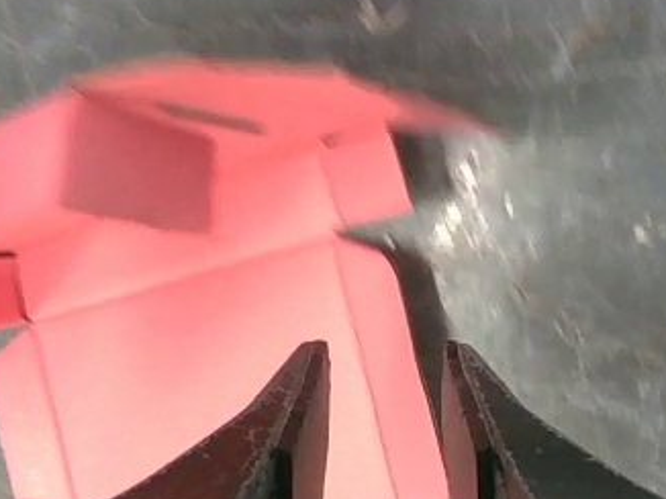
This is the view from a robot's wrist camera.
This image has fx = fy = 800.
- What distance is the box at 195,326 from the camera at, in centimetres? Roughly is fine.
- About 23 centimetres.
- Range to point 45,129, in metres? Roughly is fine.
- Point 45,129 sits about 0.14 metres away.
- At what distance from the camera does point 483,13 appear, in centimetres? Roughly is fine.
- That's 19 centimetres.
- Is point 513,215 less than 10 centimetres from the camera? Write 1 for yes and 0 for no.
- 0
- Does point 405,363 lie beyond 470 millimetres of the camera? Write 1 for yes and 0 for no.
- 0
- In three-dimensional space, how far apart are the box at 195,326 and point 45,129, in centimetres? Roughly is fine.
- About 10 centimetres, straight-line.
